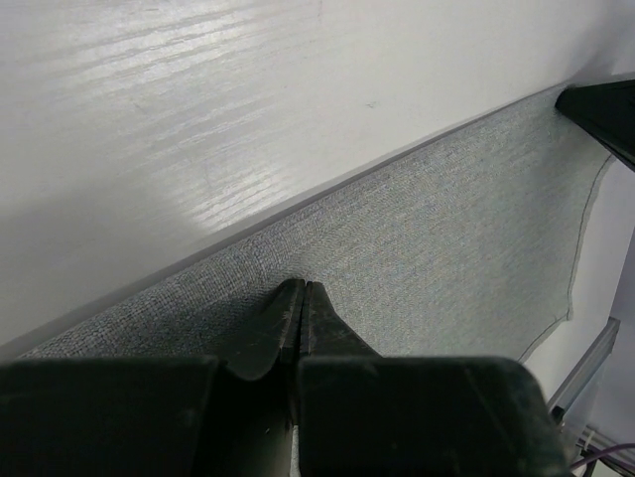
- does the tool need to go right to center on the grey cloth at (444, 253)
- Yes.
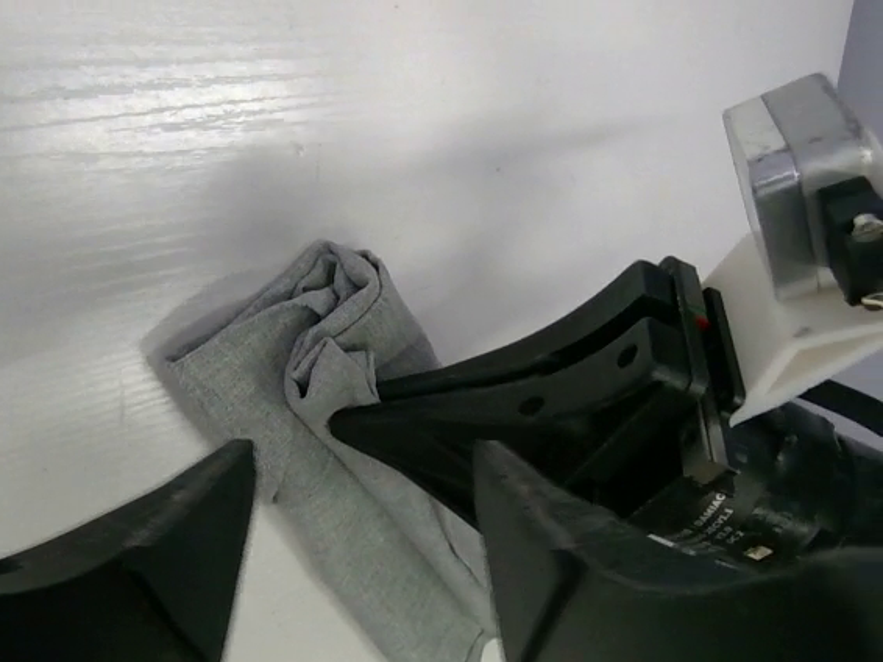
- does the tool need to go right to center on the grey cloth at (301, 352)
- No.
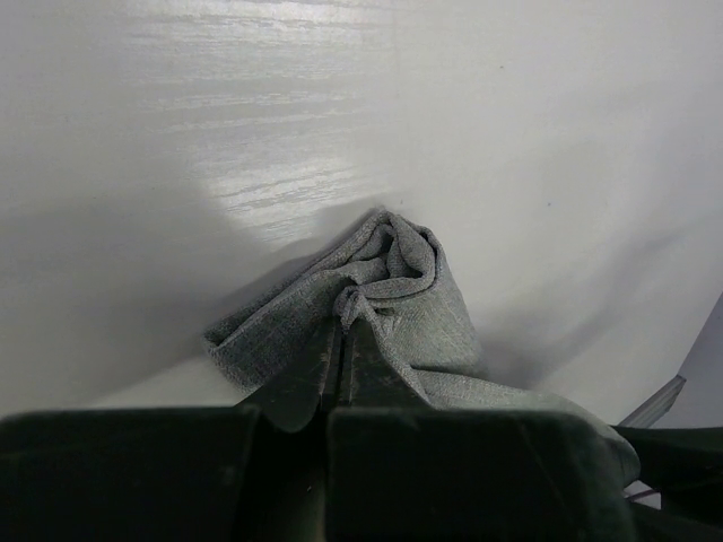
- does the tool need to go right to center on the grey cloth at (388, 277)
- Yes.
